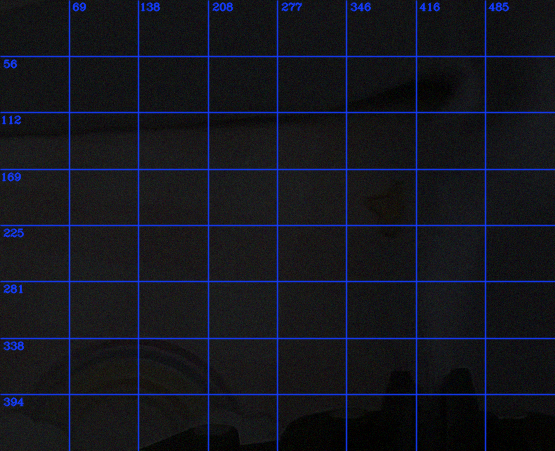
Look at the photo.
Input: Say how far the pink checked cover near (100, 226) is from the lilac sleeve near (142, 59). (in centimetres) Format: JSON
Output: {"result_cm": 8.8}
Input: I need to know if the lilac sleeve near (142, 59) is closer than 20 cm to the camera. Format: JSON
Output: {"result": false}
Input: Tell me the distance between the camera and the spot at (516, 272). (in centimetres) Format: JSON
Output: {"result_cm": 17.7}
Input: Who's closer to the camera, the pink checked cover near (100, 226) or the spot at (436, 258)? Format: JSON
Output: {"result": "spot at (436, 258)"}
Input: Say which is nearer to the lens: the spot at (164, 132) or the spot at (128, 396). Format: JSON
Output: {"result": "spot at (128, 396)"}
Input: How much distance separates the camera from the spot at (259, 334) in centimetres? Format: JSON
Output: {"result_cm": 18.4}
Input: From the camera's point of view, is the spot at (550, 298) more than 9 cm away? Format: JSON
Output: {"result": true}
